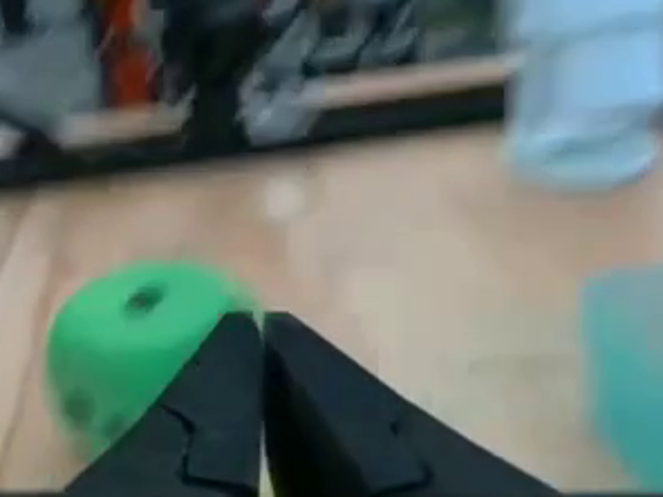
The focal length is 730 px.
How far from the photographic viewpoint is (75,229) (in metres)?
0.556

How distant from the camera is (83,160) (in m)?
0.627

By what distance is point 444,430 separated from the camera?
7.3 centimetres

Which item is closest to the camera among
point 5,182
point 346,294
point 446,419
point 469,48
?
point 446,419

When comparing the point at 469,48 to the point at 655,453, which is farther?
the point at 469,48

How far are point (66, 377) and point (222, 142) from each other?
369mm

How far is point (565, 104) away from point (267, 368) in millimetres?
492

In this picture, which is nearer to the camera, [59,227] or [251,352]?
[251,352]

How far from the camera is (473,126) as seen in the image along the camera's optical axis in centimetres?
67.3

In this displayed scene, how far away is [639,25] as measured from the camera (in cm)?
50.9

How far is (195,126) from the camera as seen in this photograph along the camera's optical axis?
633 mm

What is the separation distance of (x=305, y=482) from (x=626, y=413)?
276 mm

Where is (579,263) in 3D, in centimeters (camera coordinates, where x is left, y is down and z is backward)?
(-14.5, 0.8, -47.8)

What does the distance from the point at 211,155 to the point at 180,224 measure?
0.108 metres

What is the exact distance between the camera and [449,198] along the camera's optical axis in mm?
561

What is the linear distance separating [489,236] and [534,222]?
3.4cm

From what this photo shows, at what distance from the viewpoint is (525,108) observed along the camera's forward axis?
1.848 feet

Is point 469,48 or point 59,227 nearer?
point 59,227

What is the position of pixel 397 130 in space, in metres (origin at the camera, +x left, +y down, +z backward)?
(-0.055, -0.105, -0.668)

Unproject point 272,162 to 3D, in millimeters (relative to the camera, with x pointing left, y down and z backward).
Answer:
(55, -77, -644)

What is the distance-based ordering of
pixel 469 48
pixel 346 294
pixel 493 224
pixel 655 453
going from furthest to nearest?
pixel 469 48
pixel 493 224
pixel 346 294
pixel 655 453

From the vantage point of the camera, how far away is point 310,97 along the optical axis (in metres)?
0.718

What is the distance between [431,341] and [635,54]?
0.809 ft
